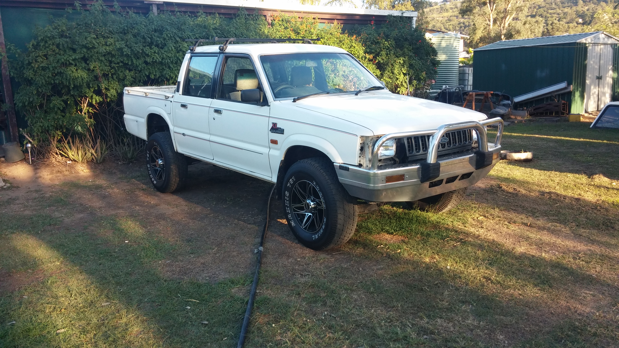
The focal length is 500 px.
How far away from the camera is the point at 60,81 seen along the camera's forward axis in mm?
8859

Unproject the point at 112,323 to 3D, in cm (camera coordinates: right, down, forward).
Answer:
(-142, 108, 360)

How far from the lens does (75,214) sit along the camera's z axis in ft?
21.0

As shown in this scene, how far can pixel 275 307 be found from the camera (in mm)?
3779

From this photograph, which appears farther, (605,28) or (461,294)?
(605,28)

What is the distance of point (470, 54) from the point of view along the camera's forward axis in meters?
37.5

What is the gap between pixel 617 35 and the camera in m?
23.3

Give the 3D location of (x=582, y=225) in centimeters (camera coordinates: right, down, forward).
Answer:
(294, 55, 538)

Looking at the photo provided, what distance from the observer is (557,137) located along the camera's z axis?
11.3m

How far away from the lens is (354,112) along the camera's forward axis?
15.0ft

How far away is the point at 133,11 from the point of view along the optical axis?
11.2 metres

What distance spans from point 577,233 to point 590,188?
2.00m

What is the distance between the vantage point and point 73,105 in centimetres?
926

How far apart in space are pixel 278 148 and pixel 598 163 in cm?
608

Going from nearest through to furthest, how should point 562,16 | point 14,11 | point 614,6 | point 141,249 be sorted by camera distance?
1. point 141,249
2. point 14,11
3. point 614,6
4. point 562,16

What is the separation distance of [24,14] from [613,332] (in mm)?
10838

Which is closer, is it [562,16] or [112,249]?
[112,249]

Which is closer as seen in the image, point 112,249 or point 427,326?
point 427,326

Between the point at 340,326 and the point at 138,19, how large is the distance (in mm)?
8262

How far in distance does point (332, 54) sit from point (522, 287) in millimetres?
3462

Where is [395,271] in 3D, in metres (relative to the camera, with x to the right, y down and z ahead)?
(0.75, 0.85, 4.36)

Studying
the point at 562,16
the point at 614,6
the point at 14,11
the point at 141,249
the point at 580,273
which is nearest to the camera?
the point at 580,273

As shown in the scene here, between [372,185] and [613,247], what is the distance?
2521 mm
